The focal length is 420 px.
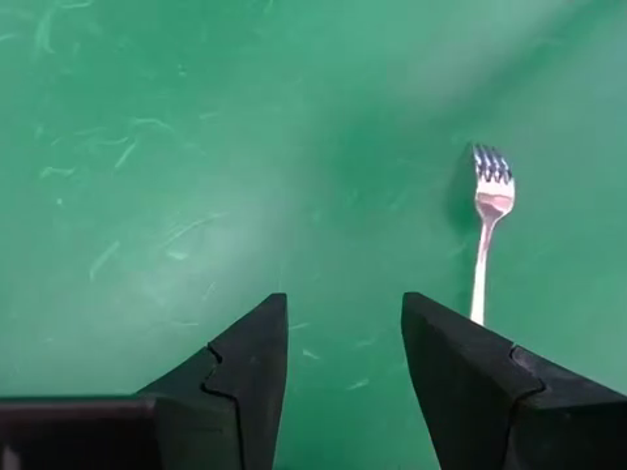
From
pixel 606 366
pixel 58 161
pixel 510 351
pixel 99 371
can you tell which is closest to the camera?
pixel 510 351

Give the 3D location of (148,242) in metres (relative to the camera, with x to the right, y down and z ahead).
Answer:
(-0.097, 0.004, 0.245)

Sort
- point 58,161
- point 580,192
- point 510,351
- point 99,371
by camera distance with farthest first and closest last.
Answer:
1. point 580,192
2. point 58,161
3. point 99,371
4. point 510,351

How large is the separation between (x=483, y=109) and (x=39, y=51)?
307 millimetres

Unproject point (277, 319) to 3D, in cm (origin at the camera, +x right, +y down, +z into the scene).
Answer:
(-0.8, 1.8, 8.9)

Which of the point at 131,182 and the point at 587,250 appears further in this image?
the point at 587,250

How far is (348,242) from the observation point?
0.268 m

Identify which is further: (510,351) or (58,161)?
(58,161)

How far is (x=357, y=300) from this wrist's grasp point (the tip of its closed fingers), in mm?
152

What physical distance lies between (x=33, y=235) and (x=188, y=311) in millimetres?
98

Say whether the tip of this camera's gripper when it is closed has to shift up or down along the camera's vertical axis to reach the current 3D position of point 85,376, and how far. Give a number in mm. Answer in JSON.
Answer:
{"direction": "down", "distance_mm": 55}

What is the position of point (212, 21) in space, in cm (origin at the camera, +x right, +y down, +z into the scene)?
(-7.1, -15.0, 29.6)

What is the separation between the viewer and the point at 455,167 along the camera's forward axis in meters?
0.297

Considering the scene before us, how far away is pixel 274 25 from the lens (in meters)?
0.304

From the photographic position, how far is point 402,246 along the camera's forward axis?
0.274 meters

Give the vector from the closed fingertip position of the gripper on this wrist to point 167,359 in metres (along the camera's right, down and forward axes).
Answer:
(-0.088, 0.048, 0.118)

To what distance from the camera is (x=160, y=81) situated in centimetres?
27.6

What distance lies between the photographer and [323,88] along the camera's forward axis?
0.972ft

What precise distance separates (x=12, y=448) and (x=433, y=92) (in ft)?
1.061

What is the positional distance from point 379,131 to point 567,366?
19.7 cm

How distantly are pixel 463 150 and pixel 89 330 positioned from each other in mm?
265

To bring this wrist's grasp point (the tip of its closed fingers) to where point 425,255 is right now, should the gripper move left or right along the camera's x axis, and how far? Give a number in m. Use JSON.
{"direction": "right", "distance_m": 0.064}

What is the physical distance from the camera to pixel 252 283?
250 millimetres

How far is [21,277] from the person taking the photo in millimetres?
228

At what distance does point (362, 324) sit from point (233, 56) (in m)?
0.199

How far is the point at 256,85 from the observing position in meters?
0.288

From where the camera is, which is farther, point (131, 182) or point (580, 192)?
point (580, 192)
